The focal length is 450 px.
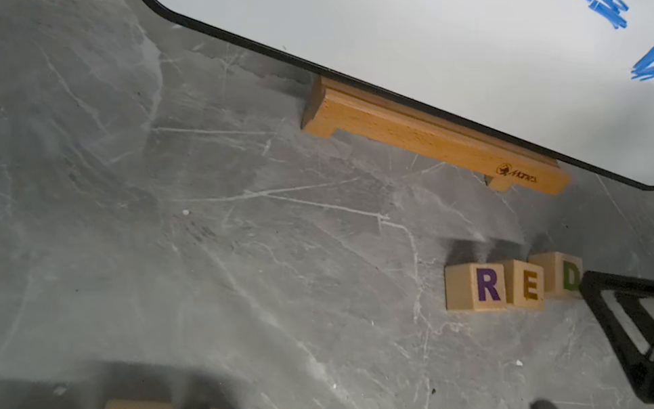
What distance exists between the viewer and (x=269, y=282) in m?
0.276

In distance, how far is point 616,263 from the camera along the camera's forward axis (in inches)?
15.66

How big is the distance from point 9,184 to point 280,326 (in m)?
0.151

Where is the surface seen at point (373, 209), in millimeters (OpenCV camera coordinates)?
(33, 3, 310)

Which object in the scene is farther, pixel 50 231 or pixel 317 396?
pixel 317 396

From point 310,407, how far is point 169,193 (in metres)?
0.139

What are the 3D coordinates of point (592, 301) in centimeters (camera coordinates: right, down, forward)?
(17.1, 5.8, 27.7)

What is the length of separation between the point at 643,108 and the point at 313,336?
0.262 m

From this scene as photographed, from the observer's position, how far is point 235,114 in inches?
11.17

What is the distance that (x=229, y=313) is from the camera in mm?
264

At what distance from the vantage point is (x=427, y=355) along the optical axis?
1.008 ft

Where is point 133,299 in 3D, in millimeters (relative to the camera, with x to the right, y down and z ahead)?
(-96, 44, 248)

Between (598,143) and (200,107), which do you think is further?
(598,143)

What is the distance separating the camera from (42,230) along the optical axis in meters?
0.239

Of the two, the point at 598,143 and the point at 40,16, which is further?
the point at 598,143

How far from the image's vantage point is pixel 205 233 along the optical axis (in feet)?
0.873

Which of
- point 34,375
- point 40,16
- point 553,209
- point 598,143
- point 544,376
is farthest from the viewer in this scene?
point 553,209

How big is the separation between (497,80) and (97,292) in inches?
9.52

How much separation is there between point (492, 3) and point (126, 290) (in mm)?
234

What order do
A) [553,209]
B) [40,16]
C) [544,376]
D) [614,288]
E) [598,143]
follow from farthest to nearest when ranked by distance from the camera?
[553,209]
[544,376]
[598,143]
[614,288]
[40,16]

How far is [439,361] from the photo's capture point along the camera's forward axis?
1.017 feet

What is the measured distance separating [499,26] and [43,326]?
0.872 feet

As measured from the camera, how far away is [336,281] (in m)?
0.291
